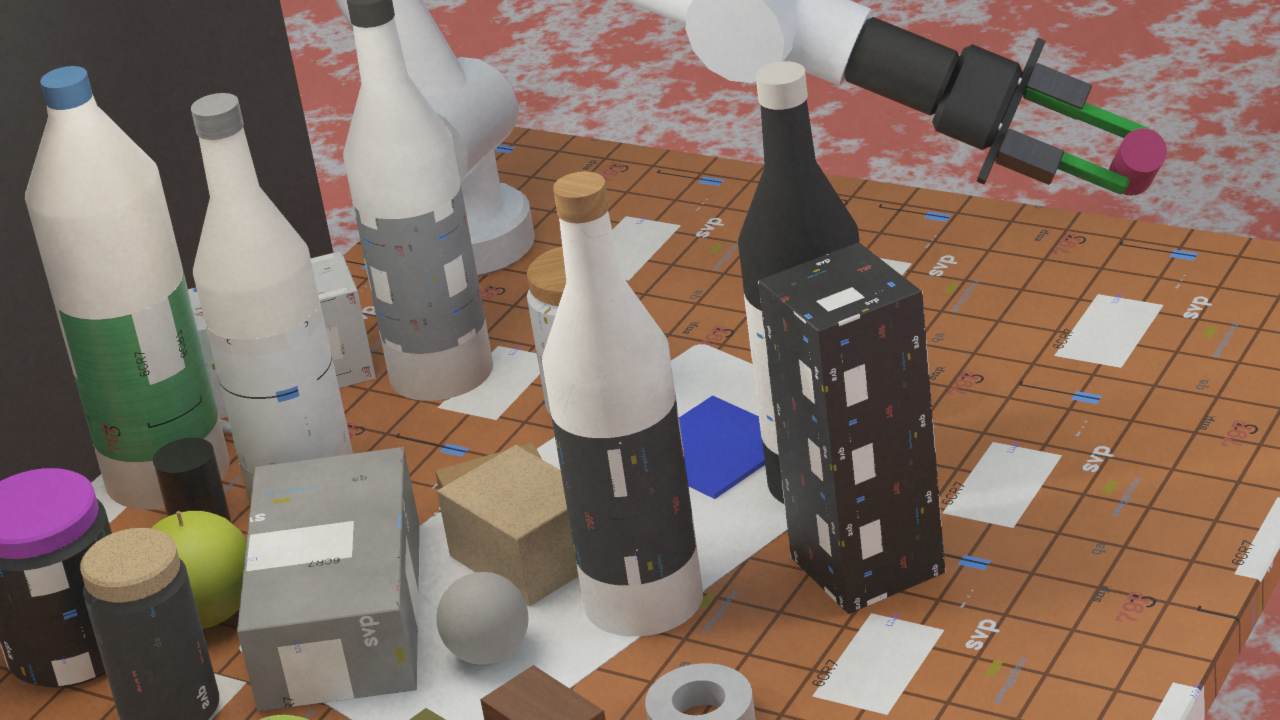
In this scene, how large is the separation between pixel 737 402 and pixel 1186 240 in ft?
1.209

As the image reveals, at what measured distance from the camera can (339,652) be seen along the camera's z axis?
1705 millimetres

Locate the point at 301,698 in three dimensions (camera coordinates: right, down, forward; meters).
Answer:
(-0.208, 0.208, 1.722)

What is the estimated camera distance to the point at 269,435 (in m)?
1.850

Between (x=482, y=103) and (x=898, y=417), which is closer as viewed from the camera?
(x=898, y=417)

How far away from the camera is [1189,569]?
68.17 inches

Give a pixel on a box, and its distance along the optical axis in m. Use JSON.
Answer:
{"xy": [512, 523], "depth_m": 1.766}

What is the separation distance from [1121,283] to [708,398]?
31.7 cm

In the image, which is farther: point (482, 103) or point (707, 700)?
point (482, 103)

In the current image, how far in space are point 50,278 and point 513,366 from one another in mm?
350

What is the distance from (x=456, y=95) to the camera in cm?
208.5

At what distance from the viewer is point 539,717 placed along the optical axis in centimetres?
160.3

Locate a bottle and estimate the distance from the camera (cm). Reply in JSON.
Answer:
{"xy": [412, 222], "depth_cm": 192.2}

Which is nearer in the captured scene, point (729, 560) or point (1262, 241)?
point (729, 560)

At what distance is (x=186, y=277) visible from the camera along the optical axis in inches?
92.90

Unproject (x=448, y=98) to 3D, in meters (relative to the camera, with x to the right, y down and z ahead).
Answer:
(-0.142, -0.194, 2.080)

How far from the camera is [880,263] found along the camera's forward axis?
1.678m

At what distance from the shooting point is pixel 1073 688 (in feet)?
5.417

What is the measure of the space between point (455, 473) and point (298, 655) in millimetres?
217
